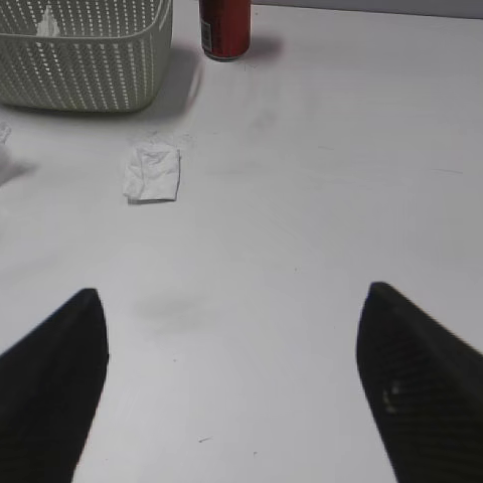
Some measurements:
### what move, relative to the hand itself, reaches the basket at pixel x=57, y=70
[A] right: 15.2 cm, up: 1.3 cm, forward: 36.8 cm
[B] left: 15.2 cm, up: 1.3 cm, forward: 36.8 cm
B

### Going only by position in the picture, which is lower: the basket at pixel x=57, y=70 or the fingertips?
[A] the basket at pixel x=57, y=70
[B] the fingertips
B

